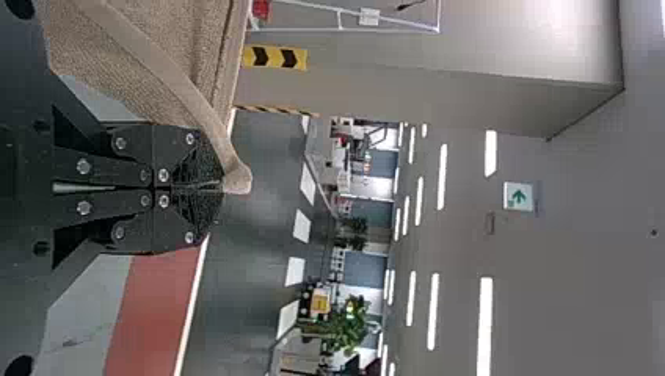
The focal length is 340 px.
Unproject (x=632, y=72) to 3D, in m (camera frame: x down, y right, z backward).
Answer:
(-0.649, 1.680, -1.922)

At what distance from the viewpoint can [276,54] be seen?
7.135 ft

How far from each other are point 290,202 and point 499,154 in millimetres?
3526

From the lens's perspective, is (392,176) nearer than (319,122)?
No

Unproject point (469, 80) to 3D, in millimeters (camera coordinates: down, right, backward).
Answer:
(-665, 828, -2126)

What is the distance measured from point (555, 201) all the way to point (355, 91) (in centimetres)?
171.0

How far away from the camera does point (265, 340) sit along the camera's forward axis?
5.310 meters

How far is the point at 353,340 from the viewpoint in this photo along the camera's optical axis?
8.408m

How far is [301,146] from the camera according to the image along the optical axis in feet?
21.103

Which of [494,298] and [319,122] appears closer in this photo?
[494,298]

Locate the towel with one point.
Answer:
(168, 60)

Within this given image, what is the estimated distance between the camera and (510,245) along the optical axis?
10.531 ft

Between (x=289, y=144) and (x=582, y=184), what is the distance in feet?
13.336

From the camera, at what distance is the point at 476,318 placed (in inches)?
152.31

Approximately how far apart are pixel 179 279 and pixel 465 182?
155.87 inches

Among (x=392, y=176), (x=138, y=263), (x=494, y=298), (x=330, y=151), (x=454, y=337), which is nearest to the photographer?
(x=138, y=263)

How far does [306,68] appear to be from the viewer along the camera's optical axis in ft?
7.262

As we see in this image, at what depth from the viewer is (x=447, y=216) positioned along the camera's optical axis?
564.8 centimetres
